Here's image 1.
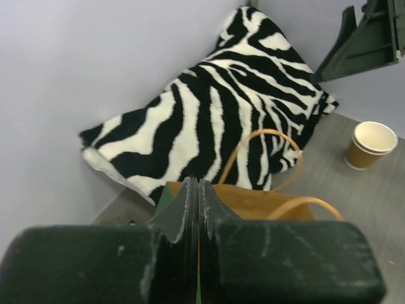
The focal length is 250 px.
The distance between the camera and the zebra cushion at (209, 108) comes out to 50.5 centimetres.
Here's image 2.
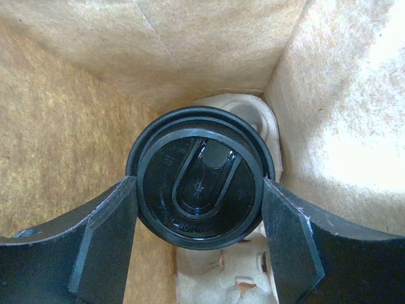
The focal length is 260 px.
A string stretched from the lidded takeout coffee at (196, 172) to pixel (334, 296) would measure 8.8 centimetres.
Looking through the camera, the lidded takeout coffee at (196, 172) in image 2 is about 14.3 centimetres away.
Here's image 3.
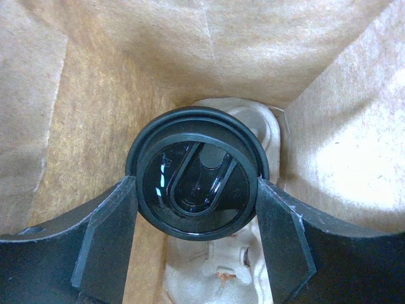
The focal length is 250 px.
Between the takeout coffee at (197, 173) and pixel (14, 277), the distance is 10.0 centimetres.
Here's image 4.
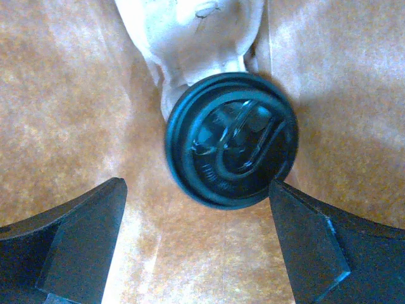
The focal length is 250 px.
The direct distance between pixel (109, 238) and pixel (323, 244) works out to 9.6 centimetres.
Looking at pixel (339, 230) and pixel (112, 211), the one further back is pixel (112, 211).
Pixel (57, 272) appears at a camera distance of 7.7 centimetres.
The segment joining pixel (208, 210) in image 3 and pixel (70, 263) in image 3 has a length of 8.7 centimetres.
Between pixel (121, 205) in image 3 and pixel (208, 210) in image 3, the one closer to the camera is pixel (121, 205) in image 3.
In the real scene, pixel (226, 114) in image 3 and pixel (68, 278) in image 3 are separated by 10.5 centimetres, point to point.
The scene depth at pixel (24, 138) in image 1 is 40.0 centimetres.
